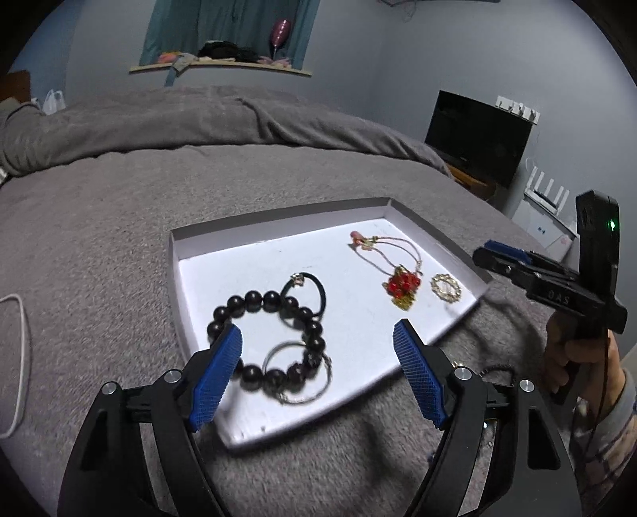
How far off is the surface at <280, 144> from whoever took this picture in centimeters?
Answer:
60.9
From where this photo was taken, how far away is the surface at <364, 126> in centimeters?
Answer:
69.8
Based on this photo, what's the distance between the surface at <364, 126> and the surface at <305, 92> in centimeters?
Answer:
168.4
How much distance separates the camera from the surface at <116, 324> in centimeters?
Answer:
14.3
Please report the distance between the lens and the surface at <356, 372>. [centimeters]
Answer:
16.2
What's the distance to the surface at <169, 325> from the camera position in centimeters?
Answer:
16.0
